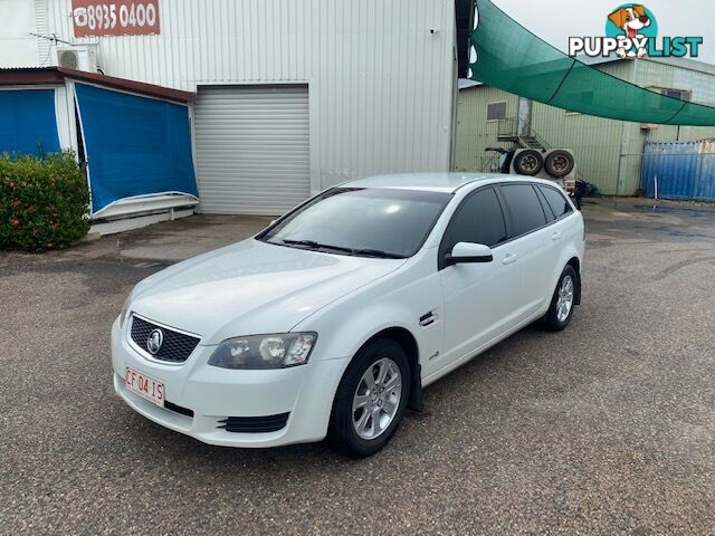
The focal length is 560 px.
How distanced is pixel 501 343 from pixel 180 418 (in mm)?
2995

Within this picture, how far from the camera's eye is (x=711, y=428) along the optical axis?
341 centimetres

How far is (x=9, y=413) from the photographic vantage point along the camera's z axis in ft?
11.6

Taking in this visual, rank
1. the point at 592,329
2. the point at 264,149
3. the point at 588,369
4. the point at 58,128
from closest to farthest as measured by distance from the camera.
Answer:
the point at 588,369 < the point at 592,329 < the point at 58,128 < the point at 264,149

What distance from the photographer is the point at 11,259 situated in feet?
26.7

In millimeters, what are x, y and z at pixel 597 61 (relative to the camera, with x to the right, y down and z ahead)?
(9356, -8047, 22016)

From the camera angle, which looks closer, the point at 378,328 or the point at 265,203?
the point at 378,328

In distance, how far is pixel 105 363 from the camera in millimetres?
4344

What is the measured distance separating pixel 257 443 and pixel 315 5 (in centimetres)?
1180

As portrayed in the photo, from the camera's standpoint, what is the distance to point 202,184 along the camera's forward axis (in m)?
13.8

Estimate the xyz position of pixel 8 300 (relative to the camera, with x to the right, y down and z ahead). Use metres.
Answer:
(-3.83, 0.36, 6.18)

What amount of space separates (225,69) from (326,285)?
11.4 metres

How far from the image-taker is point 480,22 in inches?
530

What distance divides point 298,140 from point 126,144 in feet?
12.9

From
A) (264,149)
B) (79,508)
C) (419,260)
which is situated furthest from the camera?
(264,149)

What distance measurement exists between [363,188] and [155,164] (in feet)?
28.7

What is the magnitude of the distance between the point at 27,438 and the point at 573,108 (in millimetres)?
14540

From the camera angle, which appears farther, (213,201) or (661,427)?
(213,201)

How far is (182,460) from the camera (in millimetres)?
2994

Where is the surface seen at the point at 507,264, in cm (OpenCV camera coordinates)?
(111, -3, 415)

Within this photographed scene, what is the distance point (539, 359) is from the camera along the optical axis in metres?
4.53

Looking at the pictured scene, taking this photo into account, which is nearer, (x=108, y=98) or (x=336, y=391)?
(x=336, y=391)

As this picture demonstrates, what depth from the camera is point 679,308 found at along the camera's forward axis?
609 cm
